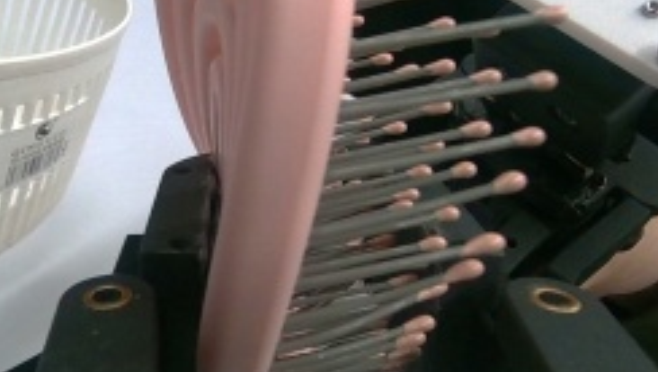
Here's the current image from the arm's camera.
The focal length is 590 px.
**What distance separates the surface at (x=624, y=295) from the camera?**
260 mm

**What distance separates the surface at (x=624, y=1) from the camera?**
146 mm

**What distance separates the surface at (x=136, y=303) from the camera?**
69 mm

